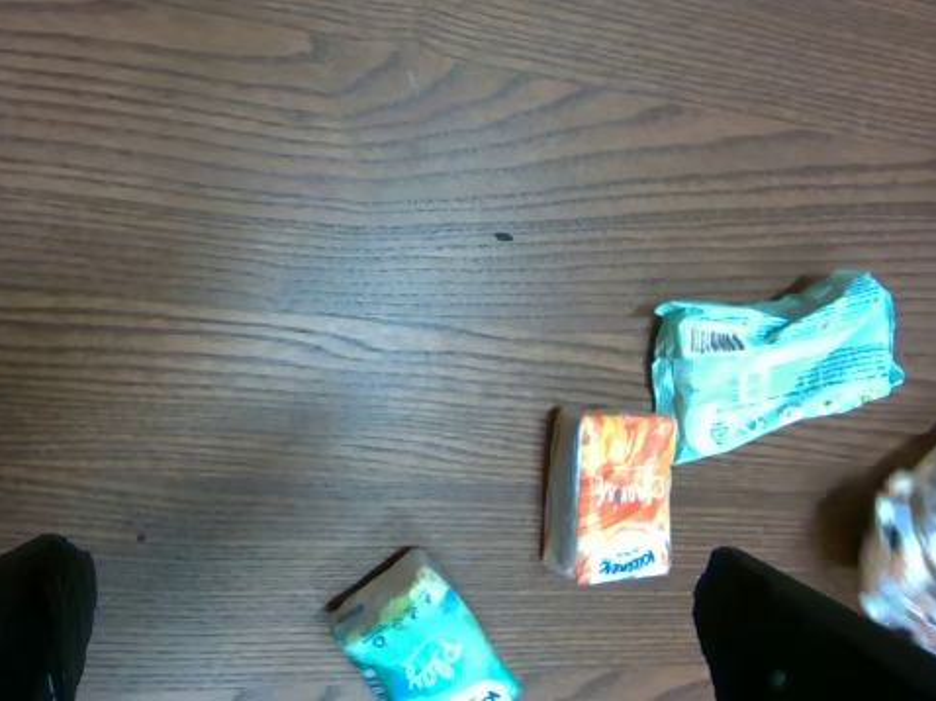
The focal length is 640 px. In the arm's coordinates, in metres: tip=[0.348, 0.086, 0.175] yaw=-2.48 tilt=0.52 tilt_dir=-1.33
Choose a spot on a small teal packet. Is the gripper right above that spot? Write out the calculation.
Small teal packet: at (423, 633)
Spot straight below the gripper: (290, 432)
Error right in the image ≈ 0.052 m
Error up in the image ≈ -0.077 m
Image right, in the arm's axes = (cos(yaw), sin(yaw)) = (cos(-2.48), sin(-2.48)) = (-0.789, -0.614)
Image up, in the arm's axes = (-sin(yaw), cos(yaw)) = (0.614, -0.789)
Move = error right × image right + error up × image up = 0.052 × (-0.789, -0.614) + (-0.077) × (0.614, -0.789) = (-0.088, 0.029) m
Target = tip + move = (0.348, 0.086) + (-0.088, 0.029) = (0.260, 0.115) m
Length of the move = √((-0.088)² + 0.029²) = 0.093 m
Lined up (within 0.02 m)? 0.093 ≥ 0.02, so no
